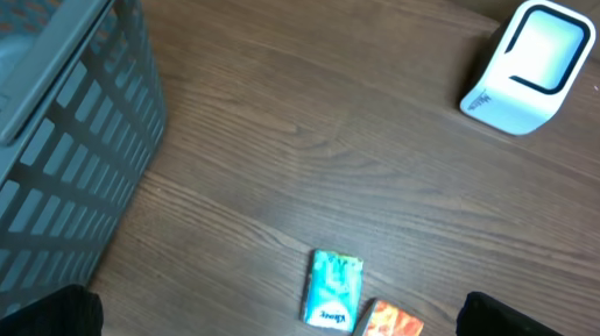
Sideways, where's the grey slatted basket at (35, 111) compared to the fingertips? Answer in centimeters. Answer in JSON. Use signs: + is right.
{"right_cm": -10.3}
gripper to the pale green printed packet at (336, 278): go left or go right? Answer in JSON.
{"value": "right"}
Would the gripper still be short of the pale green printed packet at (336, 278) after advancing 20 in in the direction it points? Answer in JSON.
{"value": false}
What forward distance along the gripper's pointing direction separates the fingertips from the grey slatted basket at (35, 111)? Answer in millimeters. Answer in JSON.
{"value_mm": 87}
